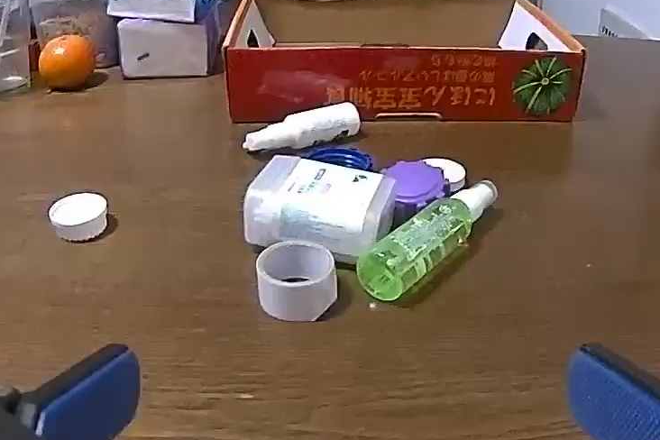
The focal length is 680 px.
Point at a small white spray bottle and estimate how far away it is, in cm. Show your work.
Location: (304, 129)
Endpoints: (244, 145), (359, 116)
Size in the image = sqrt((359 - 244)^2 + (145 - 116)^2) = 119 px
Real size: about 10.2 cm
Depth = focal length * real size / size in the image = 680 * 10.2 / 119 = 58.3 cm
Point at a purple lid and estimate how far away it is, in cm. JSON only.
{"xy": [414, 183], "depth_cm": 46.9}
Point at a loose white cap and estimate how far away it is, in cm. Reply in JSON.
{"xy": [78, 216], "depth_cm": 43.8}
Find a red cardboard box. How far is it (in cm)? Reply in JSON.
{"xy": [405, 84], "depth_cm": 60.1}
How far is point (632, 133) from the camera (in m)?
0.61
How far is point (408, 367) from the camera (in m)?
0.34
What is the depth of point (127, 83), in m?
0.71
